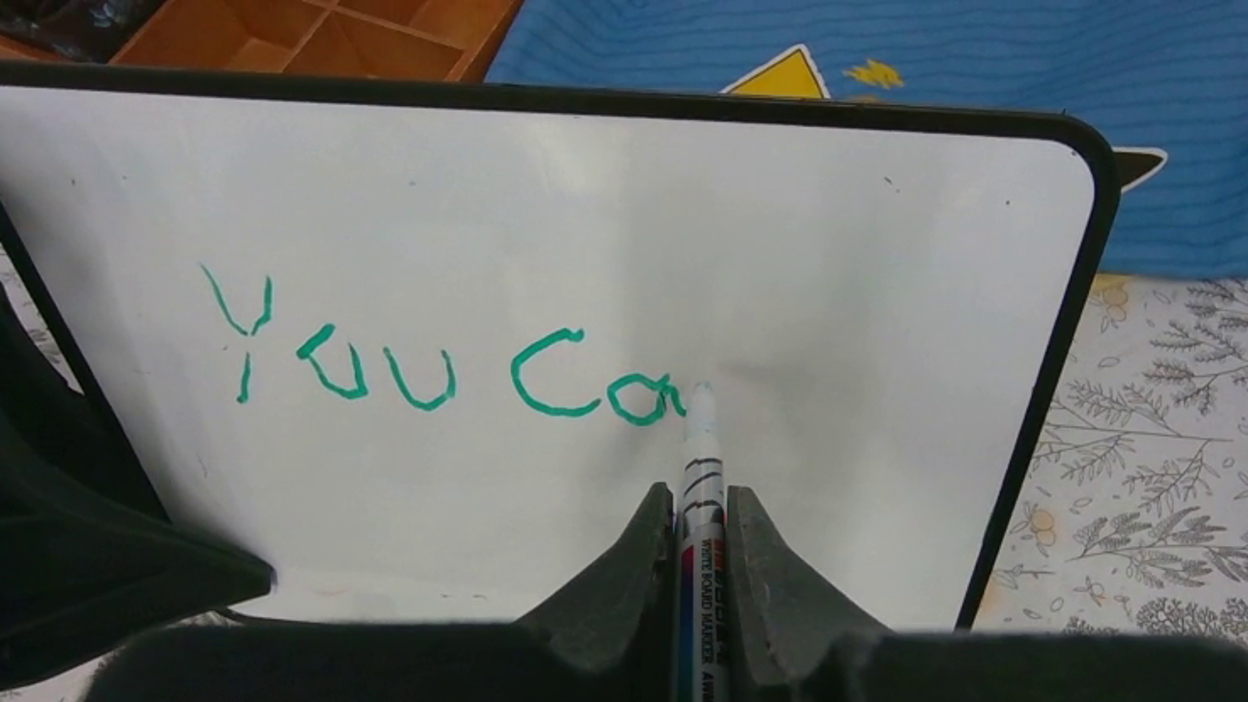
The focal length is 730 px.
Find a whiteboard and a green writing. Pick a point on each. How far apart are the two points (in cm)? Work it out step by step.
Whiteboard: pixel (315, 257), depth ≈ 20.2 cm
Green writing: pixel (420, 405), depth ≈ 22.7 cm
Difference across the image ≈ 4.5 cm
Depth difference = 22.7 - 20.2 = 2.5 cm
Straight-line distance = √(difference across the image² + depth difference²) = √(4.5² + 2.5²) = 5.1 cm
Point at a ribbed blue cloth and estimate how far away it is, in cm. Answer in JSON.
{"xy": [1193, 76], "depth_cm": 38.6}
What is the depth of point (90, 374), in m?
0.232
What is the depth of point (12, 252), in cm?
21.0
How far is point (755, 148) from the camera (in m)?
0.175
